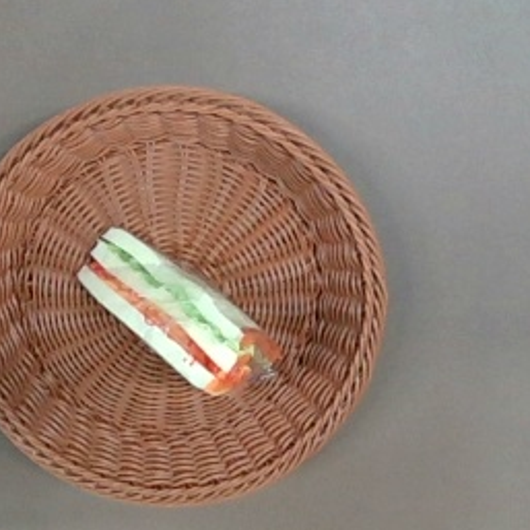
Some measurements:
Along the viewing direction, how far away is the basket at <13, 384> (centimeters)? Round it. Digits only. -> 58
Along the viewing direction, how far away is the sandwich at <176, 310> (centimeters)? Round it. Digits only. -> 50
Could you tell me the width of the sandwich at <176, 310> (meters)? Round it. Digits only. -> 0.05
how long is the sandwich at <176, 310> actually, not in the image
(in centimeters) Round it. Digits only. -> 14
